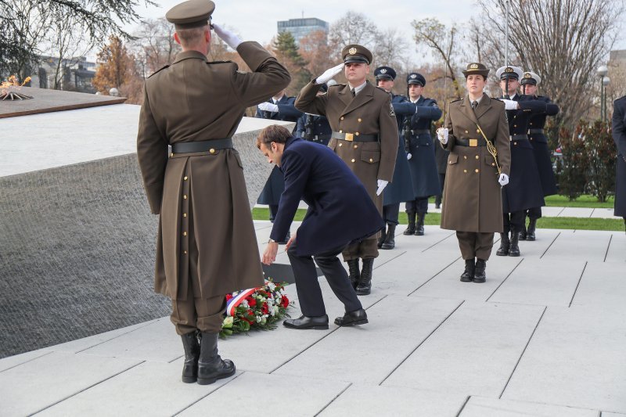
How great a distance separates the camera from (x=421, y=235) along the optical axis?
31.8 feet

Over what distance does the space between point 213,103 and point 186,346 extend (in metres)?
1.25

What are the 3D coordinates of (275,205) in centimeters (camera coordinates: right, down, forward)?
(-49, -4, 1016)

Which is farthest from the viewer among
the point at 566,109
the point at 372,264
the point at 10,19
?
the point at 566,109

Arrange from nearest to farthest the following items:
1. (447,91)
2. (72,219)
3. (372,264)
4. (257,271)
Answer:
(257,271) < (72,219) < (372,264) < (447,91)

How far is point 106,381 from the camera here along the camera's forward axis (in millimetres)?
3922

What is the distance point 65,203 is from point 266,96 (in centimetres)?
151

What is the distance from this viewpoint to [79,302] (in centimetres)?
489

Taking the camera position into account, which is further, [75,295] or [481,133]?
[481,133]

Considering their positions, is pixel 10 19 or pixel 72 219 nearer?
pixel 72 219

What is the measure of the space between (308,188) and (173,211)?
4.11 ft

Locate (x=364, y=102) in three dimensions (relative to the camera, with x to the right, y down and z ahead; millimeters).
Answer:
(413, -858, 6184)

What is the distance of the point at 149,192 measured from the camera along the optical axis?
401cm

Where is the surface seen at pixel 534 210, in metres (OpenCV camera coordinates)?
(2.60, 0.02, 9.00)

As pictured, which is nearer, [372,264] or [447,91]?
[372,264]

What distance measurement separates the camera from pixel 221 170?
3.81 meters

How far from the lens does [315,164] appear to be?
4789 millimetres

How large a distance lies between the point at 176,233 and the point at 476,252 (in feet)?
11.9

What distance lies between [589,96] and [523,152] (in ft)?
56.8

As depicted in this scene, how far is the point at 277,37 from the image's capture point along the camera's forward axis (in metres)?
67.9

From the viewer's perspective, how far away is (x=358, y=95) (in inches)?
244

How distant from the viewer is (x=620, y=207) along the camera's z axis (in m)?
7.60

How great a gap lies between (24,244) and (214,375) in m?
1.46
